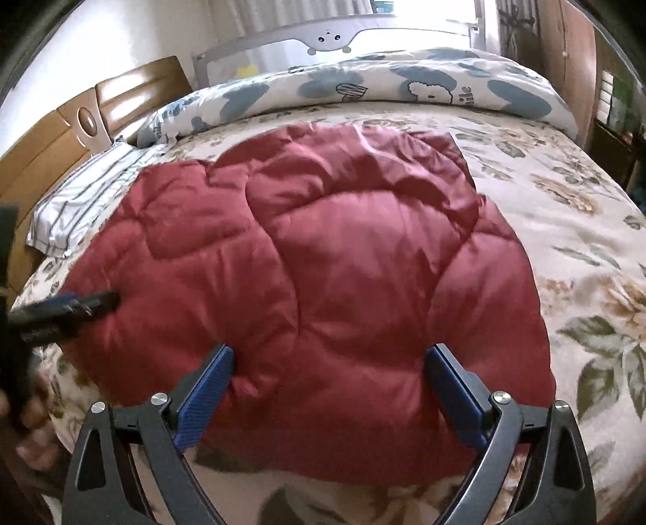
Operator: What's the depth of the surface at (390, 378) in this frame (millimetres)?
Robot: The depth is 98 mm.
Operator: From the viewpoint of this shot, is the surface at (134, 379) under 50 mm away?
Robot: no
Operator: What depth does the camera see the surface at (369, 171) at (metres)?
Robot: About 0.164 m from the camera.
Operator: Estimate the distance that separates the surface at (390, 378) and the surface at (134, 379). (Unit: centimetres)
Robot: About 14.0 cm apart.
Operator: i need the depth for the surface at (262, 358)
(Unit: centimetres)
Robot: 10.7 cm, roughly.
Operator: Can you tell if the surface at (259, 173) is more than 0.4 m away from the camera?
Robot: no
